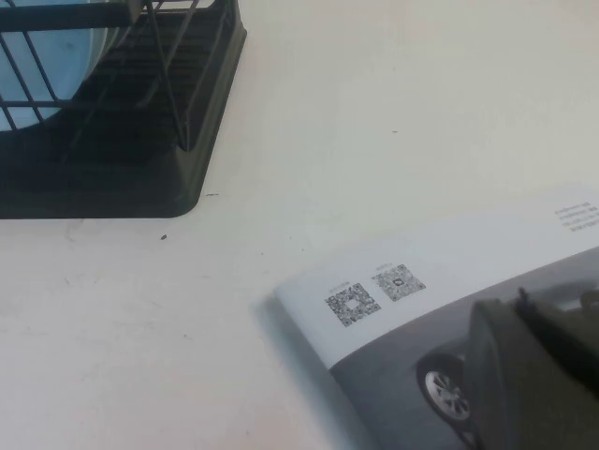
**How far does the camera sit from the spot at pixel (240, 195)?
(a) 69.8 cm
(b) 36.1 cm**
b

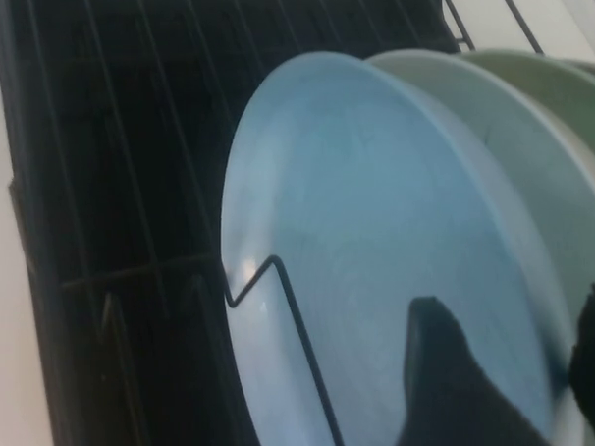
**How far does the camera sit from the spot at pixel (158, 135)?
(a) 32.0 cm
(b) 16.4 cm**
a

